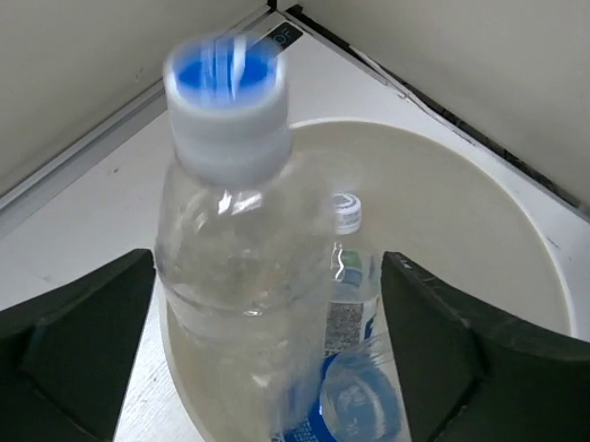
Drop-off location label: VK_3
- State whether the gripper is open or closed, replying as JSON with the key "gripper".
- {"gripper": "open"}
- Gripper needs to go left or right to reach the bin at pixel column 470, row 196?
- Right
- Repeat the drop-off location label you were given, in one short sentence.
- The drop-off location label is VK_3.
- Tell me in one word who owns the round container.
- Unknown
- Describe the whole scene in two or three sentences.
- Two black gripper fingers reach in from the sides above a round, off-white container standing on a white surface. A clear plastic bottle with a blue and white cap is upright between the fingers, slightly blurred. More clear plastic bottles lie inside the container.
